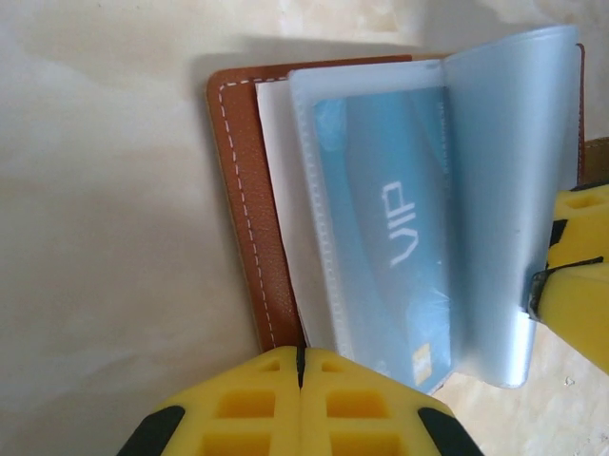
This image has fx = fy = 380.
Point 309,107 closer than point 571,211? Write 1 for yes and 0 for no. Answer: 1
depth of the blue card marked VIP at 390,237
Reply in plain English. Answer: 0.093 meters.
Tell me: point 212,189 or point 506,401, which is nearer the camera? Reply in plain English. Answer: Point 212,189, by the look of it.
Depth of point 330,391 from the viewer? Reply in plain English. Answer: It's about 0.070 meters away.
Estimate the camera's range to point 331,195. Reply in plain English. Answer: About 0.082 meters from the camera.
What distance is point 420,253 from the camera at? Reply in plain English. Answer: It's roughly 0.100 meters from the lens.
